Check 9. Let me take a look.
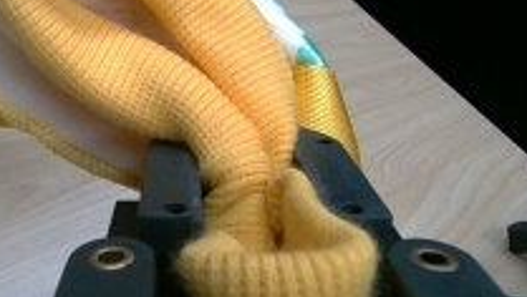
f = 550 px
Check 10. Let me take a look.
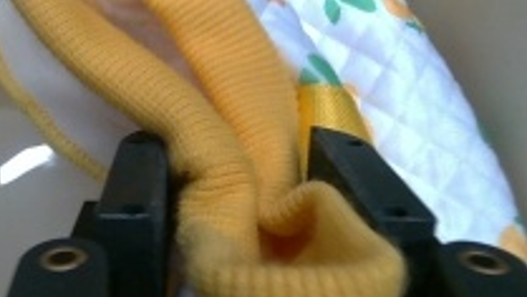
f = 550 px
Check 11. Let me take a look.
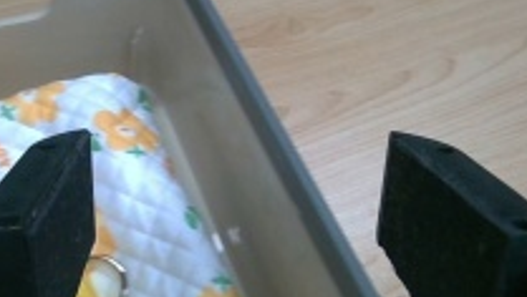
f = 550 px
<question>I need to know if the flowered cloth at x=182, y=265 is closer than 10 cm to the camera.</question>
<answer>nope</answer>
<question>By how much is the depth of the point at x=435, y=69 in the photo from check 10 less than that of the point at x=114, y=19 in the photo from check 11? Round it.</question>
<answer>10 cm</answer>
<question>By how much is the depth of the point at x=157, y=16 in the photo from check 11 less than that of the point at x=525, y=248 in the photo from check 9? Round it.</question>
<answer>16 cm</answer>
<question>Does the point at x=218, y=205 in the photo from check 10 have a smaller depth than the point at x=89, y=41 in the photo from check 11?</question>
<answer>yep</answer>
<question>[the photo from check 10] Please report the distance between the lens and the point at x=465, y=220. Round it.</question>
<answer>around 13 cm</answer>
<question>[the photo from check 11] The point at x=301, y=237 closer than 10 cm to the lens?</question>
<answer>nope</answer>
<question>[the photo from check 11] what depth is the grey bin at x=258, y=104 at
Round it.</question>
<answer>around 19 cm</answer>
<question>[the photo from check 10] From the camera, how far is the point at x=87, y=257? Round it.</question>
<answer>around 7 cm</answer>
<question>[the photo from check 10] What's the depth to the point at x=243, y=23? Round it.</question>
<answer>around 10 cm</answer>
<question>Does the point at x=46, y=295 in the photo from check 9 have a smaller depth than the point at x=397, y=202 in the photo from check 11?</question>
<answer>nope</answer>
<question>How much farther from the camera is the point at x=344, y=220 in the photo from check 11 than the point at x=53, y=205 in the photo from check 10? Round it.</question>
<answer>11 cm</answer>
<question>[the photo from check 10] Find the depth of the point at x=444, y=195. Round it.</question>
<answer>around 14 cm</answer>
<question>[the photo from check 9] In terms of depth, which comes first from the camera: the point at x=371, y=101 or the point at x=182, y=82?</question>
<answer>the point at x=182, y=82</answer>
